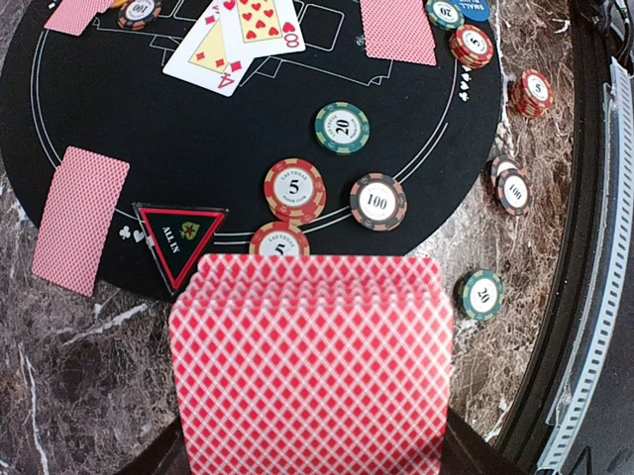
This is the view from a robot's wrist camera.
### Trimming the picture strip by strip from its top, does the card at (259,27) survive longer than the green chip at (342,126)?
no

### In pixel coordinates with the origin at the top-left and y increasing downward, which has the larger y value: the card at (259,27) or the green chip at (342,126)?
the green chip

